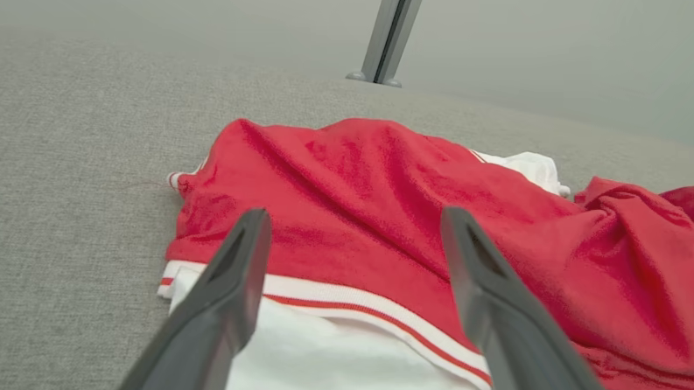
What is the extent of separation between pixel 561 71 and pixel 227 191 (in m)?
0.812

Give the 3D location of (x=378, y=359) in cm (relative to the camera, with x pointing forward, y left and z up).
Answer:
(18.4, -1.4, -7.1)

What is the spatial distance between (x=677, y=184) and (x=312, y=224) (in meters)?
0.435

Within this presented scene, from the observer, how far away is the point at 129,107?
0.303 metres

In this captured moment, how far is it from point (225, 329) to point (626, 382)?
0.715 feet

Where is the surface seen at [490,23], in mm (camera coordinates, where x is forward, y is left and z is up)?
(742, -255, 305)

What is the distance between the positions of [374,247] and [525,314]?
6.11 inches

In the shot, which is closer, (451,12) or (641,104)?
(451,12)

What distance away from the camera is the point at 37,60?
33.2 cm

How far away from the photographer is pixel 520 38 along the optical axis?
2.519ft

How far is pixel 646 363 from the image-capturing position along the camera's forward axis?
201 mm

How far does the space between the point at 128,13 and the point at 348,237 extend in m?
0.632

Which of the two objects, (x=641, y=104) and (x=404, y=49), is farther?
(x=641, y=104)

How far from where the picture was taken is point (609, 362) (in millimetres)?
205

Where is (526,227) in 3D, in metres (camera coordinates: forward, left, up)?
(0.227, -0.097, -0.018)

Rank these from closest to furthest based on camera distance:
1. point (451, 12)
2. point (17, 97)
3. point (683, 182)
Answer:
point (17, 97), point (683, 182), point (451, 12)

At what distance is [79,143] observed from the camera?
261 millimetres

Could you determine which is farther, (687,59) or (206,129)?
(687,59)

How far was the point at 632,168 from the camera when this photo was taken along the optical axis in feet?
1.443

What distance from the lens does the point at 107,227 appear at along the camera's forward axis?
0.218 meters

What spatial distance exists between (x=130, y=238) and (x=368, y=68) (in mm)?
631

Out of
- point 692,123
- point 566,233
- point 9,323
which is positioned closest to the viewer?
point 9,323

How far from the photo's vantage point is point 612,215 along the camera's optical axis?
0.250m
